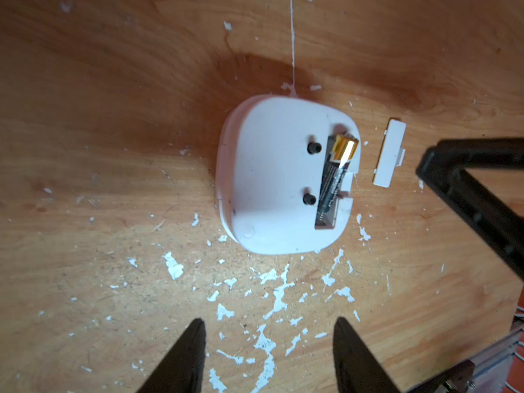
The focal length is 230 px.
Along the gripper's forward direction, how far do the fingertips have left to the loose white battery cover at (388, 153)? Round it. 15cm
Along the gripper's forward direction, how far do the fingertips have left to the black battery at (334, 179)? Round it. 7cm
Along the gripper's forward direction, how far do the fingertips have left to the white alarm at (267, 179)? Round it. 6cm
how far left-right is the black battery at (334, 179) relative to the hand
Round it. right: 4cm
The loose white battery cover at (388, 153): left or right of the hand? right
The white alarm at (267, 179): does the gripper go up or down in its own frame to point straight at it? up
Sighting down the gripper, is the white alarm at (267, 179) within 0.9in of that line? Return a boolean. false
